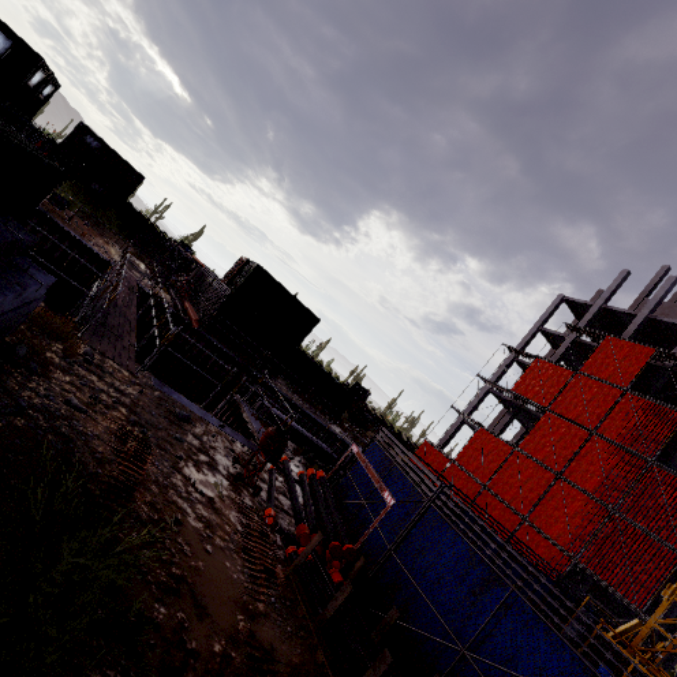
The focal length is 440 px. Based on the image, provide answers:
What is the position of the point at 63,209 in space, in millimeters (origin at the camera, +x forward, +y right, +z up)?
(21912, -14635, 6834)

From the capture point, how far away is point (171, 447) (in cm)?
802

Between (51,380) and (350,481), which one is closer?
(51,380)

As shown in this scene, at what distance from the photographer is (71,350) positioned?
307 inches

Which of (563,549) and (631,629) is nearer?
(631,629)

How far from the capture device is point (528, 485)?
34.2 metres

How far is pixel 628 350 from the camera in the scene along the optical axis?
1397 inches

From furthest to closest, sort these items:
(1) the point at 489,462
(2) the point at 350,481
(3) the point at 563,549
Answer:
1. (1) the point at 489,462
2. (3) the point at 563,549
3. (2) the point at 350,481

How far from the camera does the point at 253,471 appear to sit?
9850 mm

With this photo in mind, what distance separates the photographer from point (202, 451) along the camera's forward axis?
29.3ft

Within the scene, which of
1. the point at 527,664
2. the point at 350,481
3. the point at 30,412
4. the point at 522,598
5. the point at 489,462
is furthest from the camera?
the point at 489,462

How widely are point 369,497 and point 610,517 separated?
2900 centimetres

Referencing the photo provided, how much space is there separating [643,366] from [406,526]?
37.2m

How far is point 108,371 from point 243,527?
422cm

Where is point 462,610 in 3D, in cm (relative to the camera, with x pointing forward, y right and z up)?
(693, 183, -409)

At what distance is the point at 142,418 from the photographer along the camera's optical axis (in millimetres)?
8115

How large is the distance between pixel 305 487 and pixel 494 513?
2838 centimetres

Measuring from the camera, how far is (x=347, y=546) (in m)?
8.44

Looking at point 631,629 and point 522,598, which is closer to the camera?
point 522,598

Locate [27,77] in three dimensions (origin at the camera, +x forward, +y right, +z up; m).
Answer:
(17.83, -13.73, 11.52)

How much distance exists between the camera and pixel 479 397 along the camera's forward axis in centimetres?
4455

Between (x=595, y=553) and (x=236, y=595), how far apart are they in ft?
107

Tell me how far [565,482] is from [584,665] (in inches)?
1205
